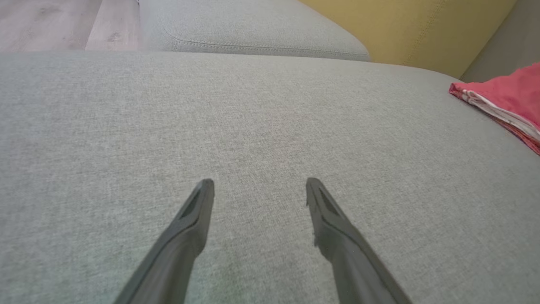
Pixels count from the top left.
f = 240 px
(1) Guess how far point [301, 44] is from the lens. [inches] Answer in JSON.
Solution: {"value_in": 21}
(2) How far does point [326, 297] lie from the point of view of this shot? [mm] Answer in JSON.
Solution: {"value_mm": 104}
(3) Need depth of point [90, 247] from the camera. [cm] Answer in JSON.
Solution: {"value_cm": 9}
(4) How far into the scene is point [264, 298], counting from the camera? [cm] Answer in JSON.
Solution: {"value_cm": 10}
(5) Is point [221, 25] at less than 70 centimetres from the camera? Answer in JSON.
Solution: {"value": true}
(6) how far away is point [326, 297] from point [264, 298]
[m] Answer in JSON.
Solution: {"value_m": 0.03}
